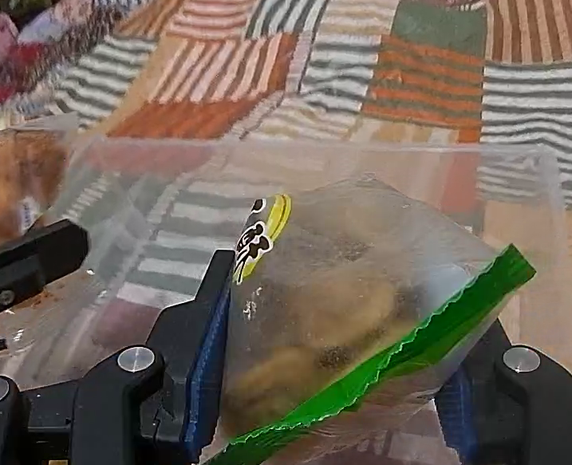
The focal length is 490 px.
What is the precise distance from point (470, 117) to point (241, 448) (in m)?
0.42

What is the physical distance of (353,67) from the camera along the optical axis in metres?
0.49

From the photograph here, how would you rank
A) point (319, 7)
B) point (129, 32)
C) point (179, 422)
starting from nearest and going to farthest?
point (179, 422) < point (319, 7) < point (129, 32)

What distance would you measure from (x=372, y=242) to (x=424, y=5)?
531 millimetres

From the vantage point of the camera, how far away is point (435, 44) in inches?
19.19

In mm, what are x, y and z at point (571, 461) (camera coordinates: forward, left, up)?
(56, -39, -34)

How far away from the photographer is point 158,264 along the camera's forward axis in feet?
0.92

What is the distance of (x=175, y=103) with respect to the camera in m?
0.54

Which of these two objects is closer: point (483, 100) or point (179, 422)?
point (179, 422)

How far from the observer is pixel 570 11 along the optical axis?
471 millimetres

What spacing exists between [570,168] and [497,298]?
341 millimetres

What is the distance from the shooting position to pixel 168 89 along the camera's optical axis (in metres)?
0.56

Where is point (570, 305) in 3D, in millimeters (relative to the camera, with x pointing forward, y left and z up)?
(143, -93, -28)

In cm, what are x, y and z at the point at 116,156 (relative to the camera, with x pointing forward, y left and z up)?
(25.8, 9.4, 3.9)

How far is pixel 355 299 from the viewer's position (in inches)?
3.43

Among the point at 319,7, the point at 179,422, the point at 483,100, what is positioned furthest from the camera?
the point at 319,7

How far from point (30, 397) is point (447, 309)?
0.07 meters

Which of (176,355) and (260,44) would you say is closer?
(176,355)

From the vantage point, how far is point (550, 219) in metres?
0.17

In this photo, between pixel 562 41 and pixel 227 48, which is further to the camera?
pixel 227 48

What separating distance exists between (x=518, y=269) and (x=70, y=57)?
98.0 cm

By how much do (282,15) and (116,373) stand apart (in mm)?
561

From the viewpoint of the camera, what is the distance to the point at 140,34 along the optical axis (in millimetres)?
619
